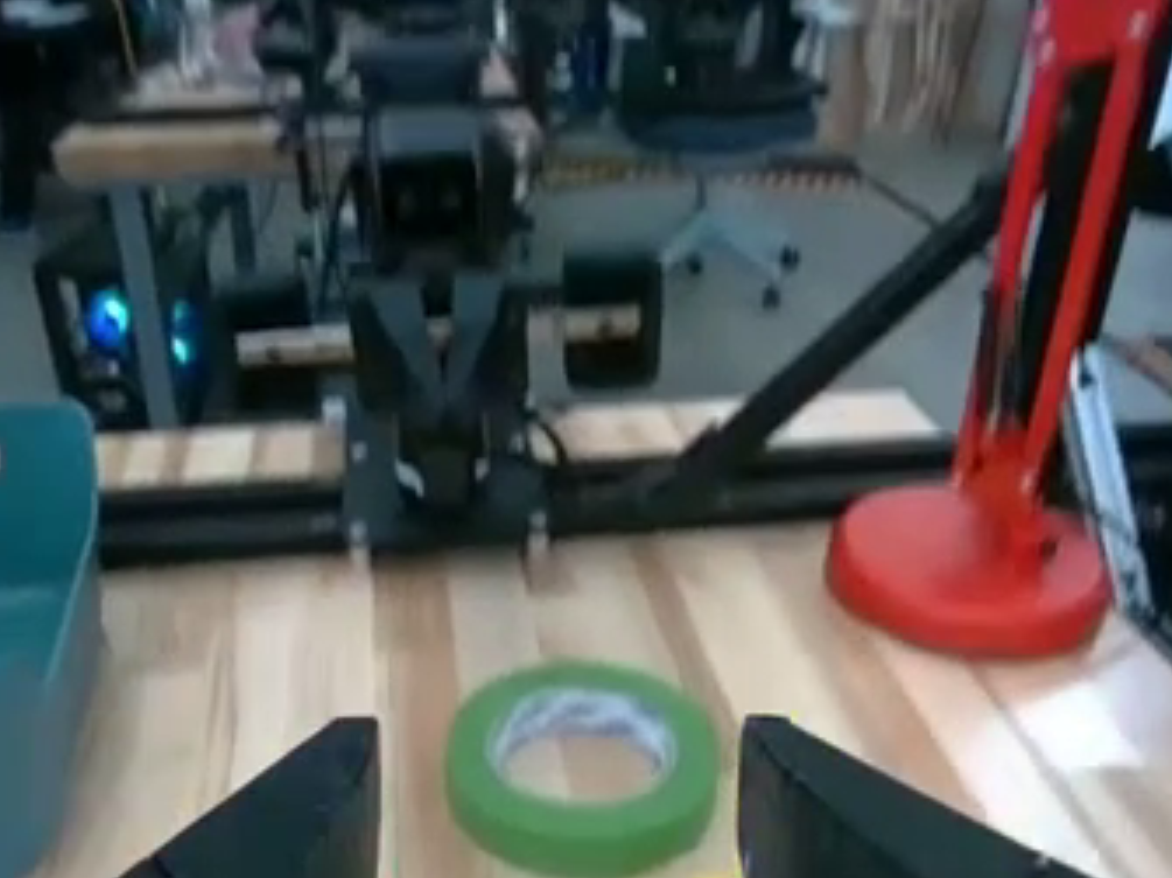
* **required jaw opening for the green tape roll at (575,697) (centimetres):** 12
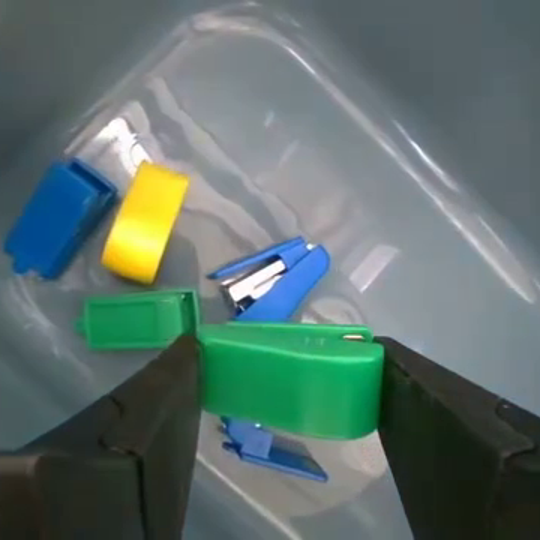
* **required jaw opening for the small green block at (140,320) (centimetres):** 2
